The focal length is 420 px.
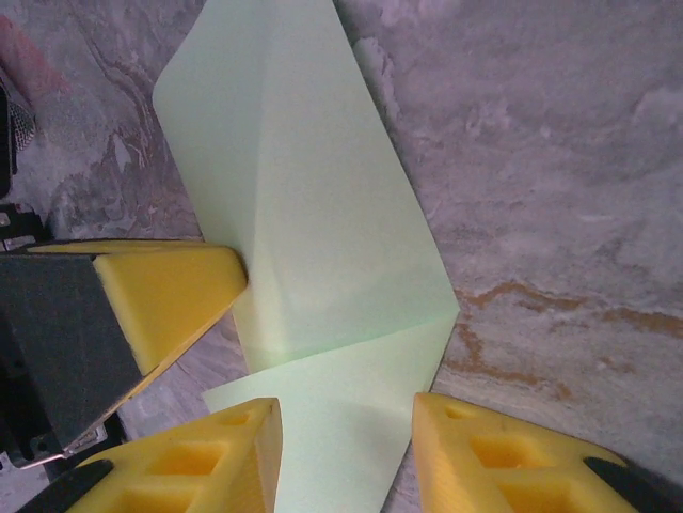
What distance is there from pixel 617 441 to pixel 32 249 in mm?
157

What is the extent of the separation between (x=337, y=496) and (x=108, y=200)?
0.206 m

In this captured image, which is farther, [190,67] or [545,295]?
[190,67]

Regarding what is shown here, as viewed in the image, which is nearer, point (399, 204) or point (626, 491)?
point (626, 491)

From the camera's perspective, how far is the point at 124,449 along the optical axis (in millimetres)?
67

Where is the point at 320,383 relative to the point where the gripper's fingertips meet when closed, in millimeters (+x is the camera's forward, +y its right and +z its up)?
(29, -8, -2)

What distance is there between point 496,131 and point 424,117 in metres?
0.014

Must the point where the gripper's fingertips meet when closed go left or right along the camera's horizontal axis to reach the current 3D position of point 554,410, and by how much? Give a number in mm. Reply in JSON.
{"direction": "right", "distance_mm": 35}

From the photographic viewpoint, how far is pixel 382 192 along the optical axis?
86 millimetres

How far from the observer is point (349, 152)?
3.54 inches

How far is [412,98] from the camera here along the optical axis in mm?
75

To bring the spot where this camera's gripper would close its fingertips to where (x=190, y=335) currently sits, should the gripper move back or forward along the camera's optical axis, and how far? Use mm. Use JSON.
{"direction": "forward", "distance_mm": 27}

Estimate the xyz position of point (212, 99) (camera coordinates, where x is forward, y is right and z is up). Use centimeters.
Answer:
(12.5, -3.9, 4.7)

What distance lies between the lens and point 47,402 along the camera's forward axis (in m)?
0.117

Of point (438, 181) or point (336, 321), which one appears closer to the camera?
point (438, 181)

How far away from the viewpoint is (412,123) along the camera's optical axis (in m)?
0.076

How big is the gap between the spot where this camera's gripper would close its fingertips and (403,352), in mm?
19

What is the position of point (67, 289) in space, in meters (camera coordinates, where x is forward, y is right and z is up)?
(0.111, -0.074, -0.009)

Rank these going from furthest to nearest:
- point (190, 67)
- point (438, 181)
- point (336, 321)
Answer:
1. point (190, 67)
2. point (336, 321)
3. point (438, 181)

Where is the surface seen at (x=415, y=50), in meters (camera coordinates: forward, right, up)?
(0.072, 0.013, 0.036)

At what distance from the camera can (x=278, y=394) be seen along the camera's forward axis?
0.144 metres

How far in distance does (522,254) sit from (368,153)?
0.037 meters

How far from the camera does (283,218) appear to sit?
115mm

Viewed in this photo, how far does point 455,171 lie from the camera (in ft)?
0.238

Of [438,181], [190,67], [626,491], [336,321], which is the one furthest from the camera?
[190,67]

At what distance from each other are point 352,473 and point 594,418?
7.9 centimetres
